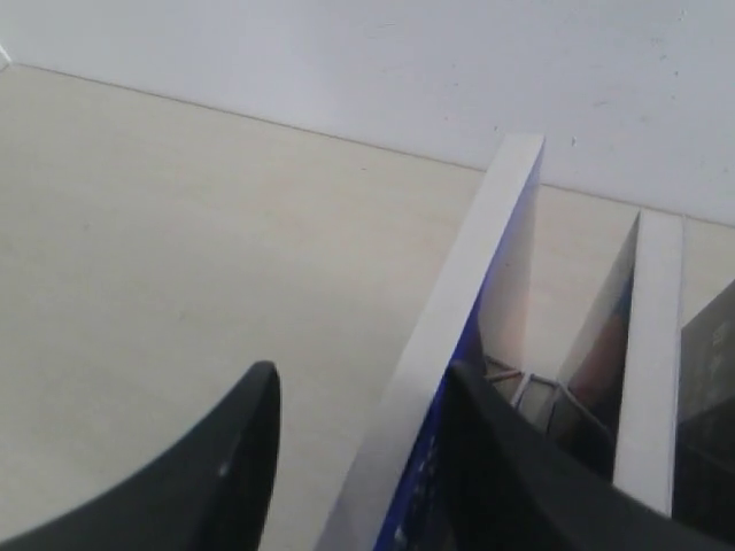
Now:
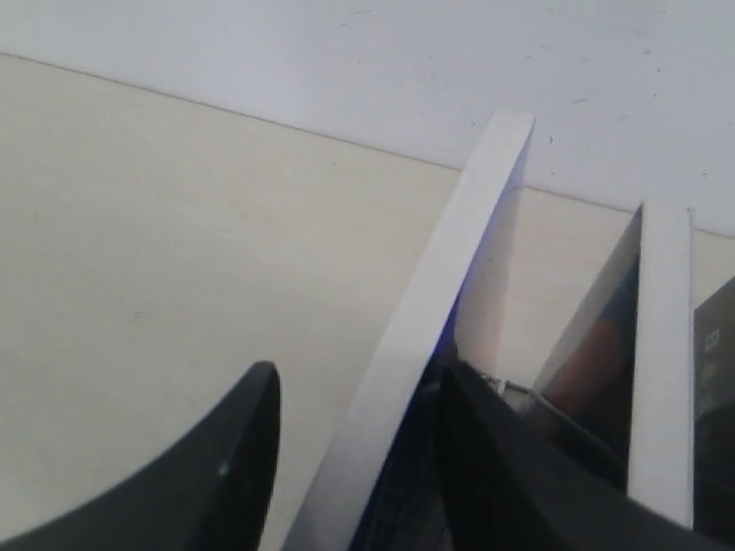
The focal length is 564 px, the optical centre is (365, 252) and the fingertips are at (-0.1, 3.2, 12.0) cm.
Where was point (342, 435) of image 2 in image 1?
[372, 432]
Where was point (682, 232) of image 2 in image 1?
[676, 240]
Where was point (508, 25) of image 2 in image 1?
[526, 33]
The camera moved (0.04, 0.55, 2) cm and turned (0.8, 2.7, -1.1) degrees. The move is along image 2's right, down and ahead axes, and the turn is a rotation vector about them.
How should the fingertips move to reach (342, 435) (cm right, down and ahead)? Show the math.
In image 1: (372, 432)
Lens distortion: small
Corrected for the turn = (372, 432) rotated by (-0.8, -2.7, 1.1) degrees = (342, 441)
Disparity in y = 441 - 435 = 6 px, too small to triangulate
Depth by eye ~ 10.9 cm
Right of the camera = (x - centre x) * depth / focal length = (342 - 365) * 10.9 / 564 = -0.4 cm
Down from the camera = (y - centre y) * depth / focal length = (435 - 252) * 10.9 / 564 = 3.5 cm
From the fingertips = (right, down, depth) - fingertips = (-0.4, 3.5, 10.9) - (-0.1, 3.2, 12.0) = (-0.3, 0.3, -1.1) cm
If I closed now, would that point be between the fingertips? yes
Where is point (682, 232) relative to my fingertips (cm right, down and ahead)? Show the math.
In image 1: (676, 240)
Lens distortion: small
Corrected for the turn = (676, 240) rotated by (-0.8, -2.7, 1.1) degrees = (642, 254)
Disparity in x = 642 - 682 = -40 px
Pixels from centre = 642 - 365 = 277 px
Depth = (focal length * move right - pixels from centre * move ahead) / disparity = (564 * 0.04 - 277 * 2) / (-40) = (22.56 - 554) / (-40) = -531.44 / (-40) = 13.3 cm
Right of the camera = (x - centre x) * depth / focal length = (682 - 365) * 13.3 / 564 = 7.5 cm
Down from the camera = (y - centre y) * depth / focal length = (232 - 252) * 13.3 / 564 = -0.5 cm
From the fingertips = (right, down, depth) - fingertips = (7.5, -0.5, 13.3) - (-0.1, 3.2, 12.0) = (7.6, -3.7, 1.3) cm
If I closed now, would that point be between the fingertips? no
